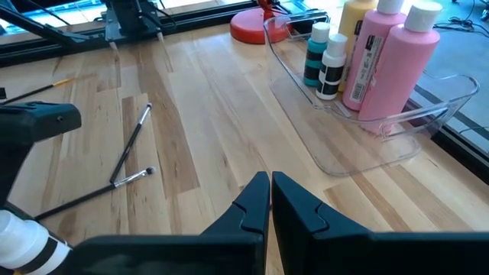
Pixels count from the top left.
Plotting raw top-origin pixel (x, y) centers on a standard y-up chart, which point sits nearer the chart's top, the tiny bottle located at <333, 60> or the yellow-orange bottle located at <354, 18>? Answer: the tiny bottle
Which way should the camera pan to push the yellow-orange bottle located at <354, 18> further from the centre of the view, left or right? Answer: left
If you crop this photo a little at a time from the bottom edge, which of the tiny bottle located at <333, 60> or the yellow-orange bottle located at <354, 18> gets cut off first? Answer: the tiny bottle
